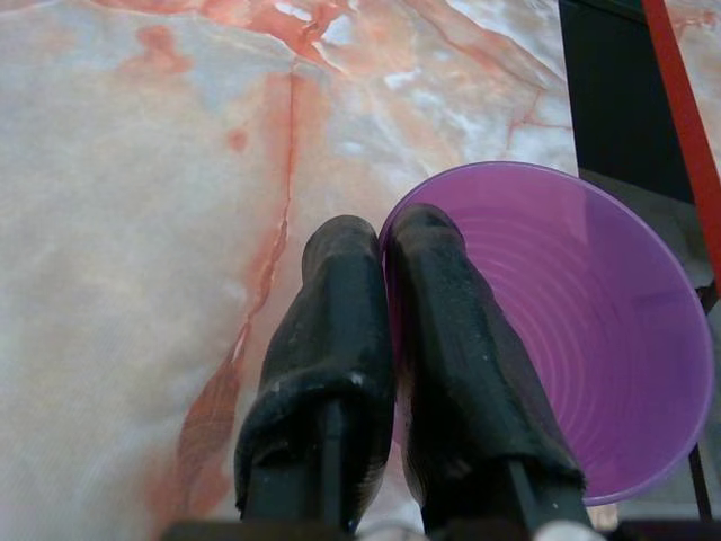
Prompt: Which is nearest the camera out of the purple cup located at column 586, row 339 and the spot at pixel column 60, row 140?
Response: In the depth comparison of the purple cup located at column 586, row 339 and the spot at pixel column 60, row 140, the closer one is the purple cup located at column 586, row 339.

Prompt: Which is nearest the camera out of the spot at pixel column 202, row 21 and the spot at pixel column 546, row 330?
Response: In the depth comparison of the spot at pixel column 202, row 21 and the spot at pixel column 546, row 330, the closer one is the spot at pixel column 546, row 330.

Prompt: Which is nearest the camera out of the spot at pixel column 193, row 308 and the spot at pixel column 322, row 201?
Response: In the depth comparison of the spot at pixel column 193, row 308 and the spot at pixel column 322, row 201, the closer one is the spot at pixel column 193, row 308.

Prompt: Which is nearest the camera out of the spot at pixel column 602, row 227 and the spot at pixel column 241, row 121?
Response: In the depth comparison of the spot at pixel column 602, row 227 and the spot at pixel column 241, row 121, the closer one is the spot at pixel column 602, row 227.

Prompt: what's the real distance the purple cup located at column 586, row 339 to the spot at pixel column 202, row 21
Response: The estimated distance from the spot at pixel column 202, row 21 to the purple cup located at column 586, row 339 is 26.5 centimeters.

